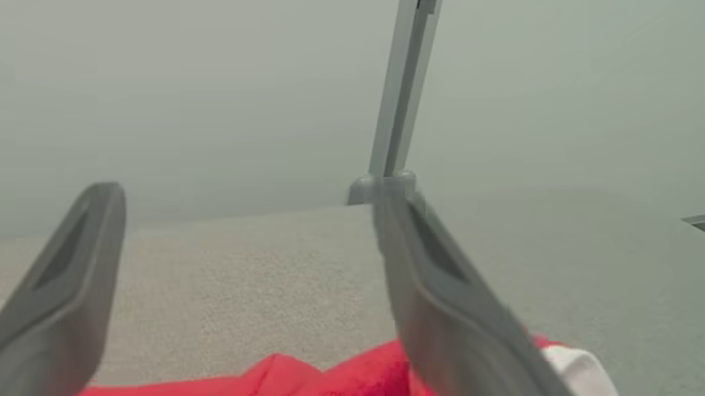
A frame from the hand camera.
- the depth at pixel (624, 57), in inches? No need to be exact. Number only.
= 41
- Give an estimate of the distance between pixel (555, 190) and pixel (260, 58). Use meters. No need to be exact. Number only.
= 0.36
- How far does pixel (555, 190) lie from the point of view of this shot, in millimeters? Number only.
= 650
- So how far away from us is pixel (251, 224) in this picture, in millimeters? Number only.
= 501
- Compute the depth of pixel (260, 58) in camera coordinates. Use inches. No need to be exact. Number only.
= 29
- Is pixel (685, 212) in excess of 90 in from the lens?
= No.
